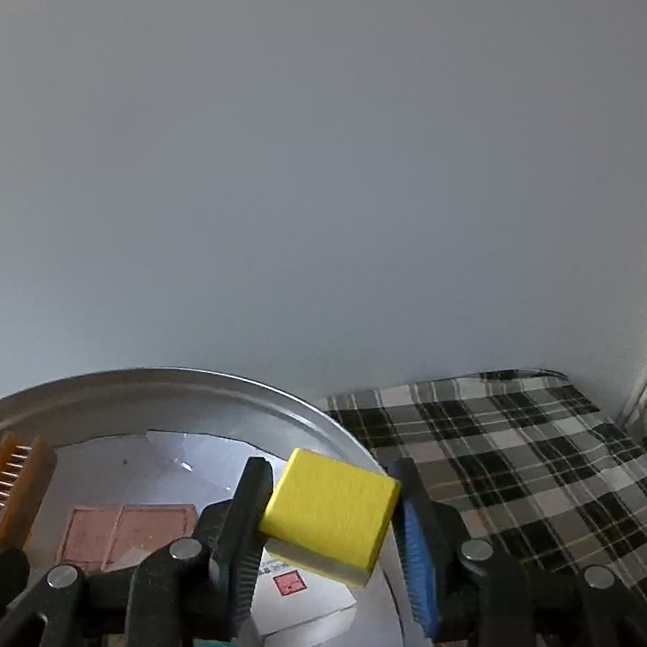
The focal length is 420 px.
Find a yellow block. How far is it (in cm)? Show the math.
Pixel: (328, 511)
Opposite edges: (272, 496), (384, 536)
Span in the image = sqrt((384 - 272)^2 + (536 - 496)^2) = 119 px
True span ≈ 2.8 cm
Depth = focal length * true span / span in the image = 420 * 2.8 / 119 = 9.9 cm
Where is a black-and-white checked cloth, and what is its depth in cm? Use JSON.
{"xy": [539, 471], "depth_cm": 25.7}
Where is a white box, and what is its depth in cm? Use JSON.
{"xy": [297, 609], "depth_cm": 14.1}
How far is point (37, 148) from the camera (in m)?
0.208
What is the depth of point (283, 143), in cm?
24.6
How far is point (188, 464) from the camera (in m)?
0.244
